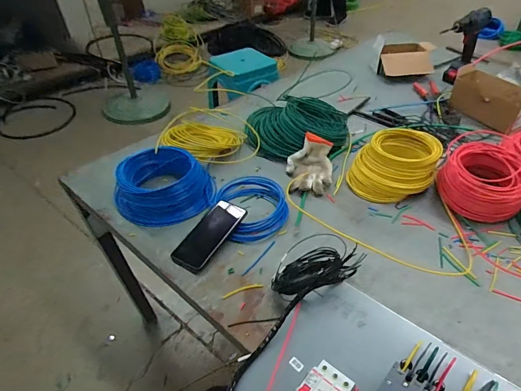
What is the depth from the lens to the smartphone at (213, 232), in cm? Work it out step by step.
Opposite edges: (232, 204), (182, 267)
Actual span parallel to the image plane: about 15.9 cm
Span in the image = sqrt((232 - 182)^2 + (267 - 204)^2) = 80 px
Focal length: about 370 px
Distance = focal length * actual span / span in the image = 370 * 15.9 / 80 = 73.5 cm
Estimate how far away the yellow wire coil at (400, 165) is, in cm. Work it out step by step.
Opposite edges: (347, 169), (436, 169)
Actual span parallel to the image plane: about 21.0 cm
Span in the image = 436 - 347 = 89 px
Distance = focal length * actual span / span in the image = 370 * 21.0 / 89 = 87.3 cm
